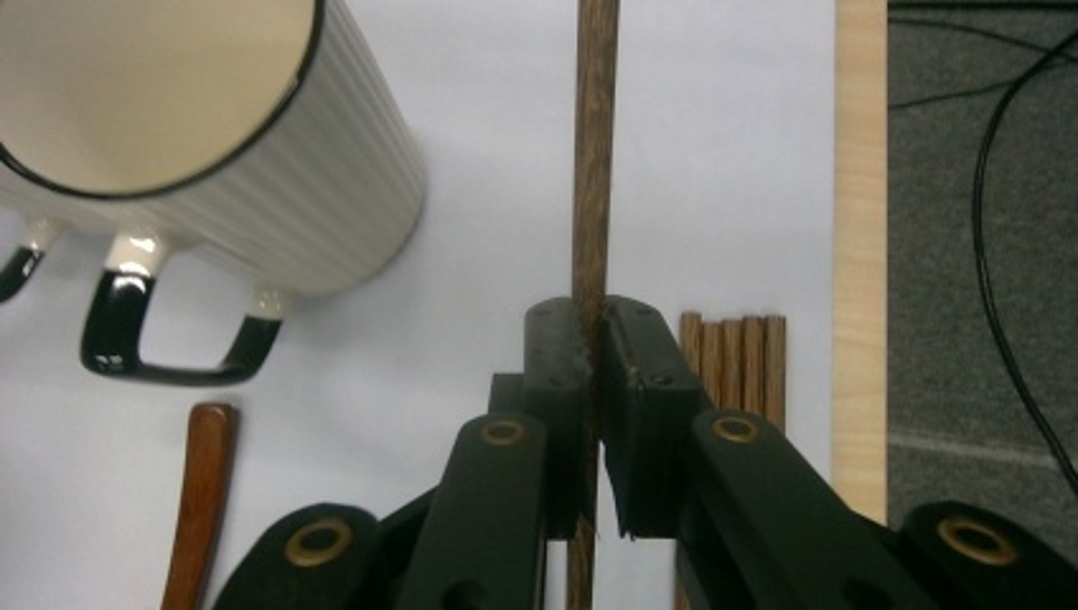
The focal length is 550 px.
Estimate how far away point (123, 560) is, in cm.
19.4
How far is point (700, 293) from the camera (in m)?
0.20
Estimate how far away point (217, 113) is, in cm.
12.6
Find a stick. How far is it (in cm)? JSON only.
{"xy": [214, 418], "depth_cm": 19.5}
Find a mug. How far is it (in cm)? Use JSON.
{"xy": [204, 130], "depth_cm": 12.5}
